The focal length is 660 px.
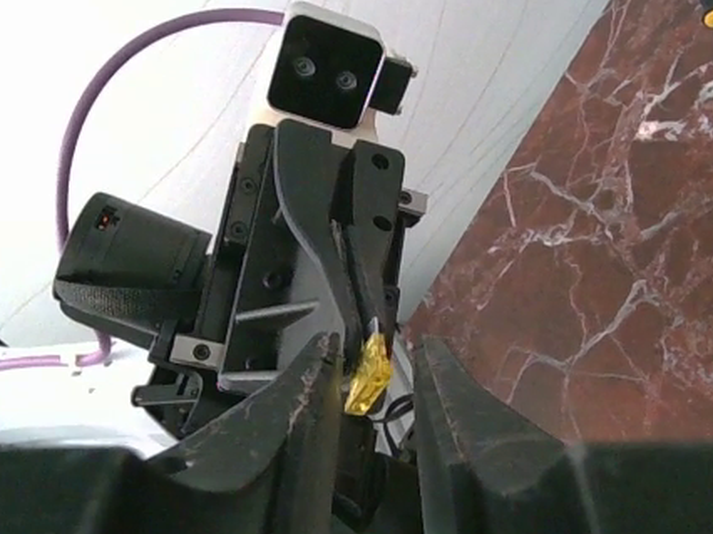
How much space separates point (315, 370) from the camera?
0.379 feet

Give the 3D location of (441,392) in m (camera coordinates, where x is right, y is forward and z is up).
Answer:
(0.013, 0.103, -0.020)

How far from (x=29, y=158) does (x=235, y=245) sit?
20.13 inches

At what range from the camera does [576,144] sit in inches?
22.64

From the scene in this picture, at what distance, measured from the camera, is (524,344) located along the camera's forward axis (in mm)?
515

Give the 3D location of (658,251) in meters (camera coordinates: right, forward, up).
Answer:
(0.199, 0.424, 0.010)

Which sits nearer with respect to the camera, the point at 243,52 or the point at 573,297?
the point at 573,297

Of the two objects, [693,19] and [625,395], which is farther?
[693,19]

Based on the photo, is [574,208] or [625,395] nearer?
[625,395]

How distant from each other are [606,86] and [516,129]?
4.79 inches

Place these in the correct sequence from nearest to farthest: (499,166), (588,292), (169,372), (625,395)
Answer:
1. (169,372)
2. (625,395)
3. (588,292)
4. (499,166)

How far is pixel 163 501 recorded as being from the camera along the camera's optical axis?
40 mm

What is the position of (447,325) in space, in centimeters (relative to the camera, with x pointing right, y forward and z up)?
(9.0, 64.6, -5.8)

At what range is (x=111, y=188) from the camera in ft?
2.211

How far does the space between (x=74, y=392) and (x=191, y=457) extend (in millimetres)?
332

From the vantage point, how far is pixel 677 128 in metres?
0.462

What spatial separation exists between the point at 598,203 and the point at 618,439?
0.660 ft

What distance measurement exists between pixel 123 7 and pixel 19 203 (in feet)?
0.750

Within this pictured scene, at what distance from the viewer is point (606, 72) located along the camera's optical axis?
58.1 cm

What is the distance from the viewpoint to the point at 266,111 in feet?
0.886

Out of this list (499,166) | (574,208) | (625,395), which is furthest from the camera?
(499,166)

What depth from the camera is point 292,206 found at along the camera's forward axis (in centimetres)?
21.3

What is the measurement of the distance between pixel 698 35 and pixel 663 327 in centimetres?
24.3
